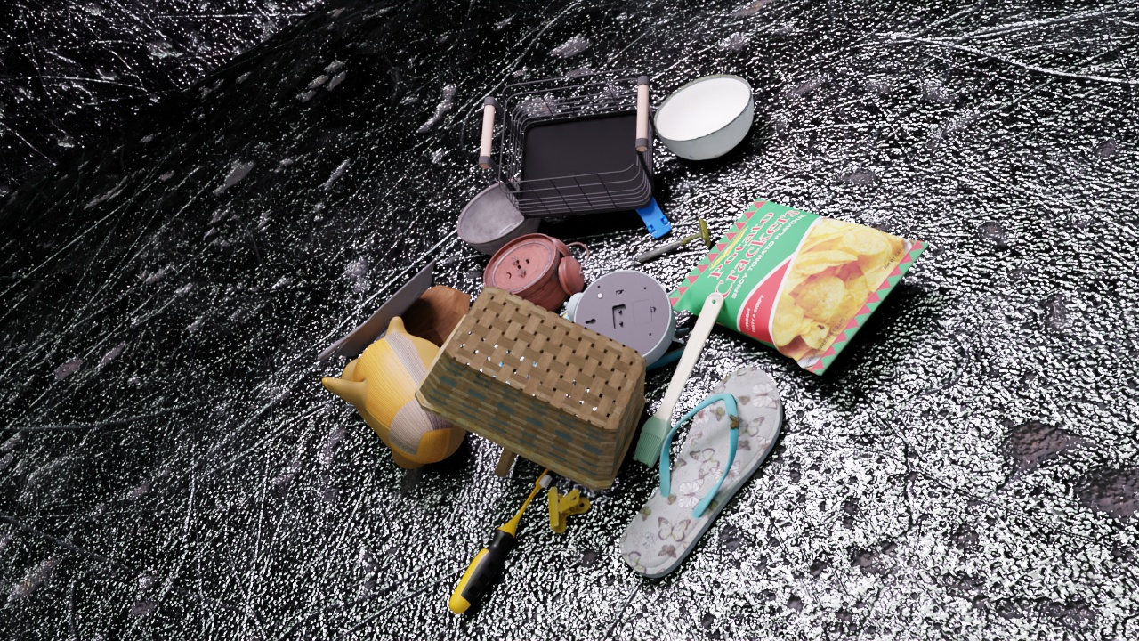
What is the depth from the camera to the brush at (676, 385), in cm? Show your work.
Edges: (714, 291), (642, 463)
Real span parallel to the image plane ~ 21.6 cm
Span in the image = sqrt((714 - 642)**2 + (463 - 291)**2) = 186 px
Focal length ~ 820 px
Depth = focal length * real span / span in the image = 820 * 21.6 / 186 = 95.2 cm
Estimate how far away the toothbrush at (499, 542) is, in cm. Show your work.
Edges: (546, 472), (453, 613)
Real span parallel to the image plane ~ 19.5 cm
Span in the image = sqrt((546 - 453)**2 + (613 - 472)**2) = 169 px
Depth = focal length * real span / span in the image = 820 * 19.5 / 169 = 94.6 cm
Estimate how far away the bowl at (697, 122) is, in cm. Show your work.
Edges: (654, 117), (753, 117)
Real span parallel to the image plane ~ 15.2 cm
Span in the image = 753 - 654 = 99 px
Depth = focal length * real span / span in the image = 820 * 15.2 / 99 = 125.9 cm
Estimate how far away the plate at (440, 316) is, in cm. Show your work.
Edges: (454, 288), (417, 336)
Real span parallel to the image plane ~ 9.5 cm
Span in the image = sqrt((454 - 417)**2 + (336 - 288)**2) = 61 px
Depth = focal length * real span / span in the image = 820 * 9.5 / 61 = 127.7 cm
